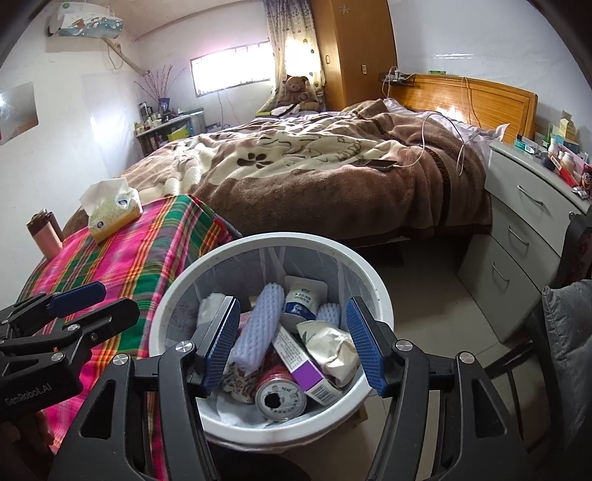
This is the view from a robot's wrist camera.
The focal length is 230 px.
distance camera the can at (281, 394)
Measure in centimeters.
Looks like 17.7 cm.
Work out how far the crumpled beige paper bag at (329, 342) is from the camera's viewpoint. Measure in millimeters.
Close to 191 mm.
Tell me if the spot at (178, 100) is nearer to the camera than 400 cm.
yep
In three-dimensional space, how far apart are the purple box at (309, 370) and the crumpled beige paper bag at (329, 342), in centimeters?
Somewhere around 3.3 cm.
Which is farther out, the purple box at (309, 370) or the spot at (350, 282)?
The spot at (350, 282) is deeper.
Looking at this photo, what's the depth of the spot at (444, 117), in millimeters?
Looks like 658 mm.
